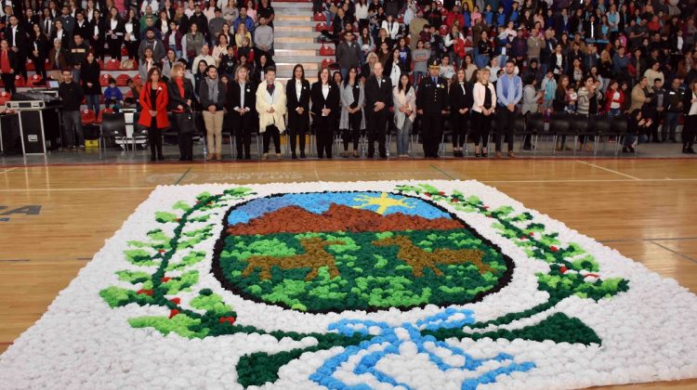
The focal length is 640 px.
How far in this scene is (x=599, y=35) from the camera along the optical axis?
1581cm

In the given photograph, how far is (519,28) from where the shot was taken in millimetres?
14898

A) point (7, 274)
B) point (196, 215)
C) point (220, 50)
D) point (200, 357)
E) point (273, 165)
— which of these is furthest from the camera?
point (220, 50)

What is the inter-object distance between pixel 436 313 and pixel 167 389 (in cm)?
159

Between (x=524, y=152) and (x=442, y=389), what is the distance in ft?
30.2

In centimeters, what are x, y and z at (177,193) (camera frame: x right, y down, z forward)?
(-190, -2, 710)

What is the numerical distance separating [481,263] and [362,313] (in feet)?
4.23

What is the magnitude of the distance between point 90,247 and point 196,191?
2107 millimetres

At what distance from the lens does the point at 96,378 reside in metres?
2.91

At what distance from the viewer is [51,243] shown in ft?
17.4

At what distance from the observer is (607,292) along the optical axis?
13.2 ft

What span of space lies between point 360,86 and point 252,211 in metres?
4.84

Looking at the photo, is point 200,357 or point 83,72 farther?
point 83,72

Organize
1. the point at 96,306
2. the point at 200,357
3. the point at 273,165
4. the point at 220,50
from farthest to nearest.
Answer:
the point at 220,50 > the point at 273,165 > the point at 96,306 > the point at 200,357

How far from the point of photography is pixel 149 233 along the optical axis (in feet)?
17.7

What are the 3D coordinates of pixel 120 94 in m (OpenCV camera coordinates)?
(-4.62, -2.04, 12.88)

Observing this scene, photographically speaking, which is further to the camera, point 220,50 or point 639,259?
point 220,50

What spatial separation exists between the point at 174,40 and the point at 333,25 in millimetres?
3772

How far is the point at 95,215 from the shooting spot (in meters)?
6.26

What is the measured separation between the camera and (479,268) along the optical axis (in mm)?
4496

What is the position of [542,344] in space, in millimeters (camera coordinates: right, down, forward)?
(1002, 771, 3285)

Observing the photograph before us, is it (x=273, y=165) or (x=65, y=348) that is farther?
(x=273, y=165)

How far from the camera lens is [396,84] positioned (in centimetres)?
1145
